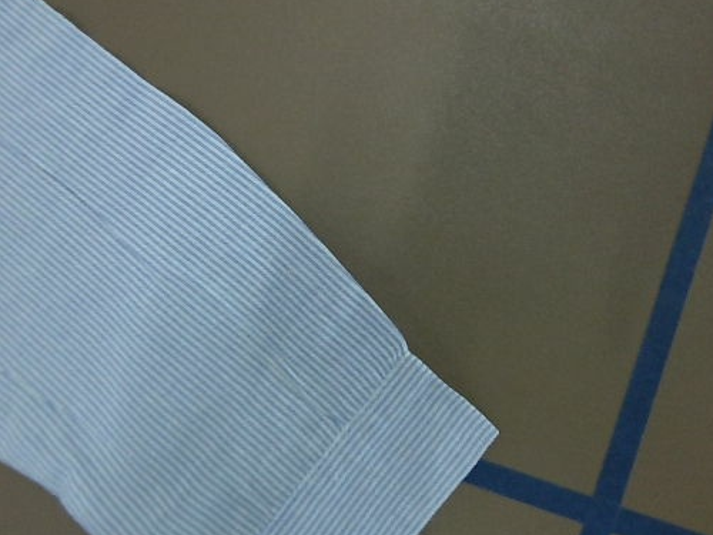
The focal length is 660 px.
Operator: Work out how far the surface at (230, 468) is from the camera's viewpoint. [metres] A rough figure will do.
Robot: I'd estimate 0.23 m.
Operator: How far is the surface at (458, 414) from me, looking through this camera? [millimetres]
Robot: Roughly 230 mm.
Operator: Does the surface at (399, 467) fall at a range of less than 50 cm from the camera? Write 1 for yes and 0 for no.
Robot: 1
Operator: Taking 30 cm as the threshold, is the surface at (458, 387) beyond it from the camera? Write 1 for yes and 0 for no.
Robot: 0
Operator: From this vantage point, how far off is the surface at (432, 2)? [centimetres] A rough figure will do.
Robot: The camera is 25 cm from the surface at (432, 2).
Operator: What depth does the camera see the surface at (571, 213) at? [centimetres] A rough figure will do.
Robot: Close to 24 cm.
